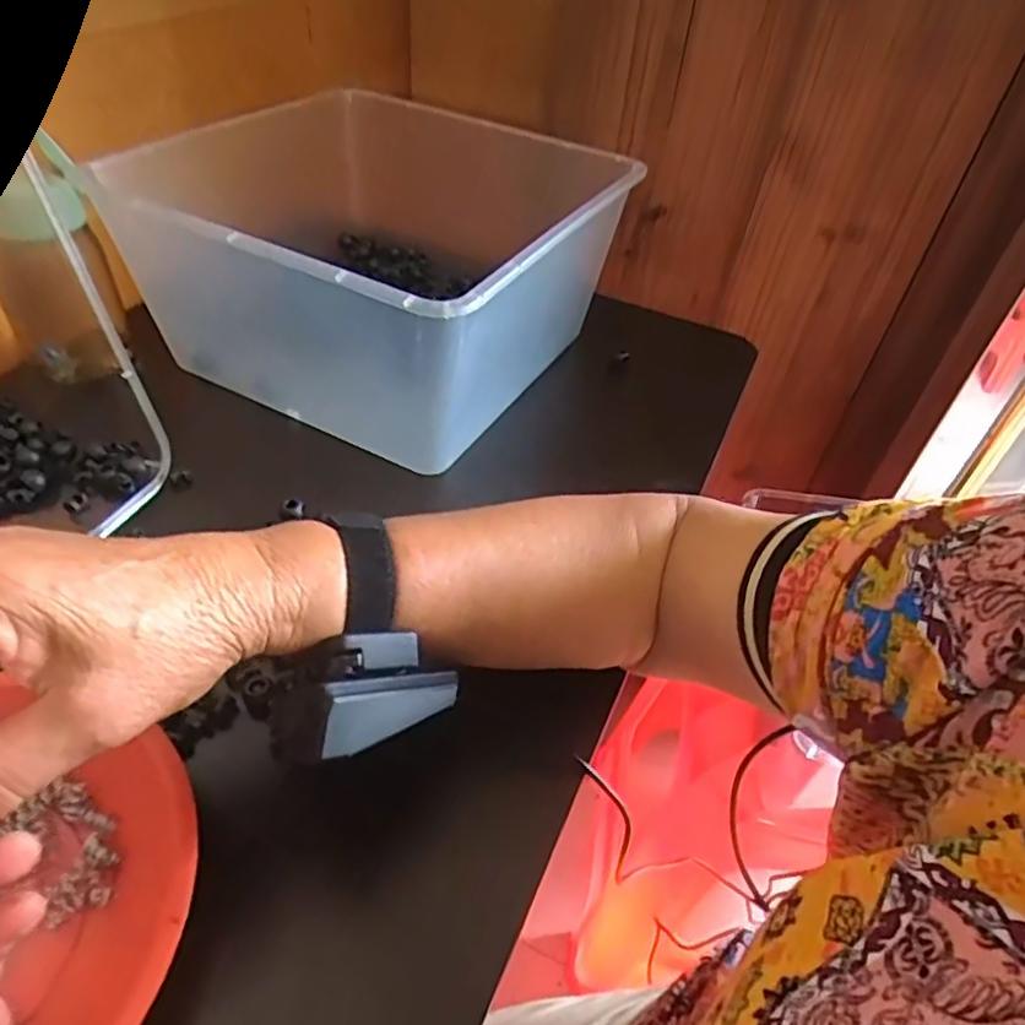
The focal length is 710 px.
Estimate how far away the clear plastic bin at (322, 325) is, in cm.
56.4
